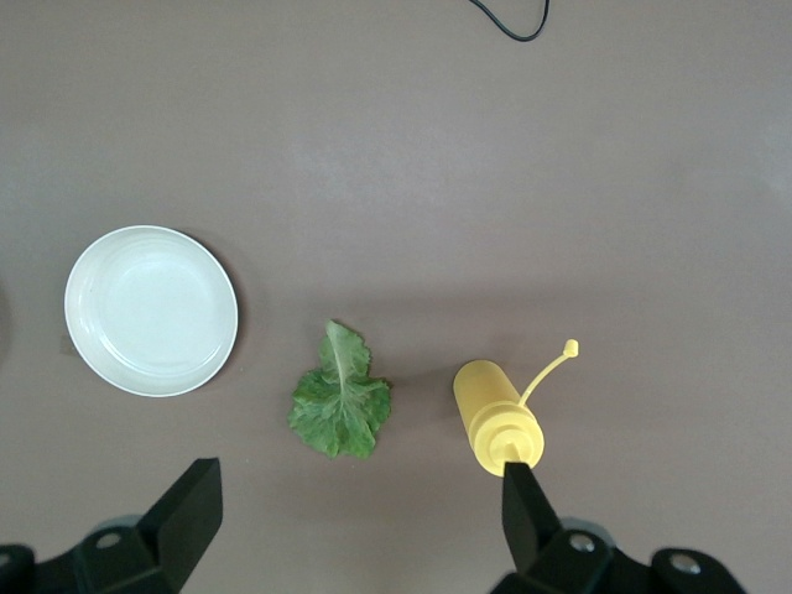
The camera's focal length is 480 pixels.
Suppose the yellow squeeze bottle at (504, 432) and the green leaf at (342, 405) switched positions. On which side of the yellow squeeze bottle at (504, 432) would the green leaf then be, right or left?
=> right
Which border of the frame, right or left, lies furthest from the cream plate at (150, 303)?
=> right
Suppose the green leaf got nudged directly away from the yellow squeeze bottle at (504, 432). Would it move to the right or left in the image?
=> left
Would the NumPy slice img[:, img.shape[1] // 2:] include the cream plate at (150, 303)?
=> no
